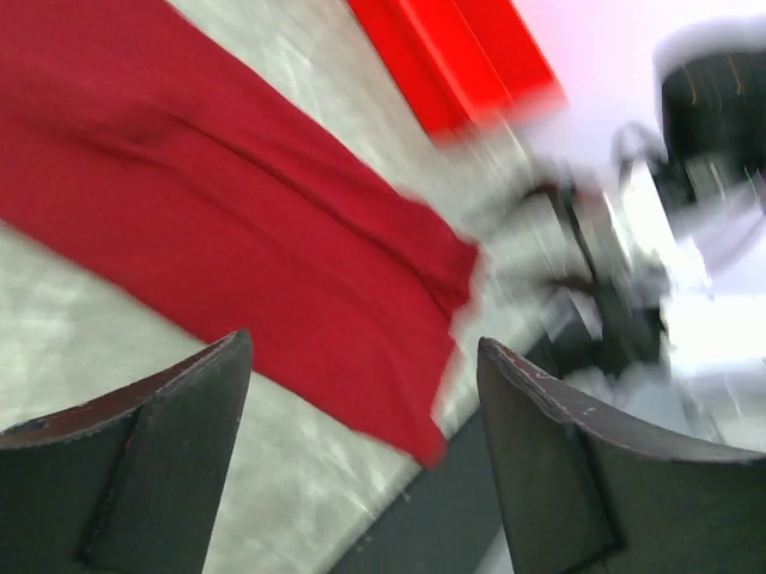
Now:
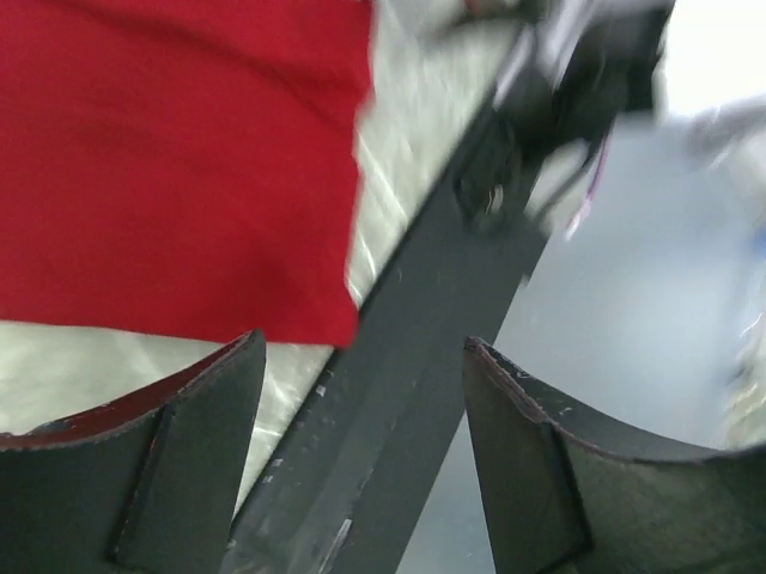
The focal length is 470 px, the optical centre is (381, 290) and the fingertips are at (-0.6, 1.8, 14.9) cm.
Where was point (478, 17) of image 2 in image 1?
[560, 284]
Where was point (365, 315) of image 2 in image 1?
[447, 450]
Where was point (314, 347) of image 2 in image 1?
[406, 455]
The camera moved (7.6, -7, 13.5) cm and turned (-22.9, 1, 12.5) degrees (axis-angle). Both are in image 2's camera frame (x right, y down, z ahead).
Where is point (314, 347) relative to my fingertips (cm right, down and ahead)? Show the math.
Same point in image 1: (406, 455)
Lens distortion: small
With the camera's turn undone = (406, 455) rotated by (22.9, -1, -12.5) degrees = (410, 254)
Parallax in x = 410 − 314 = 96 px
Pixels from centre = 410 − 381 = 29 px
Depth = (focal length × move right − pixels from centre × move ahead) ÷ parallax = (470 × 7.6 − 29 × 13.5) ÷ 96 = (3572 − 391.5) ÷ 96 = 3180.5 ÷ 96 = 33.1 cm
Right of the camera = (x − centre x) × depth ÷ focal length = (314 − 381) × 33.1 ÷ 470 = -4.7 cm
Down from the camera = (y − centre y) × depth ÷ focal length = (347 − 290) × 33.1 ÷ 470 = 4.0 cm
Offset = (right, down, depth) − fingertips = (-4.7, 4.0, 33.1) − (-0.6, 1.8, 14.9) = (-4.1, 2.2, 18.2) cm
Would the fingertips close on that exact spot? no
